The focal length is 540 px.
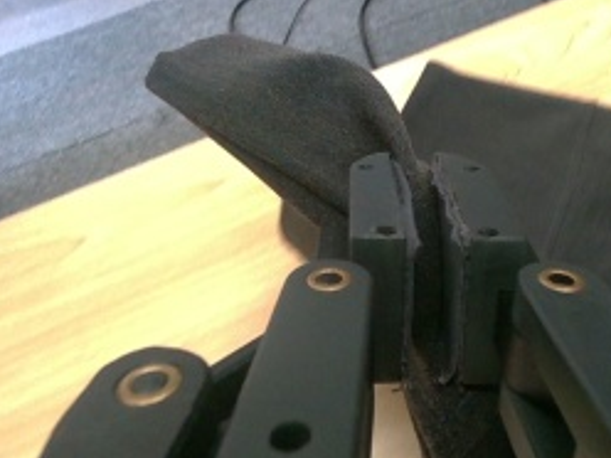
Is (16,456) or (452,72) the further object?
(452,72)

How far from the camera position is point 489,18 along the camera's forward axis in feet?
3.981

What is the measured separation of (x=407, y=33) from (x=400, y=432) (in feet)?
3.759

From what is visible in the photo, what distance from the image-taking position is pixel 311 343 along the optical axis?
65 millimetres

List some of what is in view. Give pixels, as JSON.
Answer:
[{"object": "black garment", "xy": [289, 116]}]

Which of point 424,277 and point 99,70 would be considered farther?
point 99,70

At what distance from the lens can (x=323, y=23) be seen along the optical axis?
1.311 meters

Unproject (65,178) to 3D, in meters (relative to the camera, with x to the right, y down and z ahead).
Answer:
(-0.493, -0.107, 1.179)

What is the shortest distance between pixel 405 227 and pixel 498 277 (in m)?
0.017

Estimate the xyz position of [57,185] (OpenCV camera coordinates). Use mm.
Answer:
(-504, -91, 1172)

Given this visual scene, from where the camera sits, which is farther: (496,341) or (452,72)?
(452,72)

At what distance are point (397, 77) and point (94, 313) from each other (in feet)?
0.810

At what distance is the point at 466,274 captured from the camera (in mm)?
84

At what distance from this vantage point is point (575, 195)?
299 mm

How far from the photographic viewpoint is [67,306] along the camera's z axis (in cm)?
33.1

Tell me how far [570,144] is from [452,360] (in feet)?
0.901

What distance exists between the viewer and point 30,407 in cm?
30.4

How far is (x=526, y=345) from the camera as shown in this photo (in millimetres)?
74
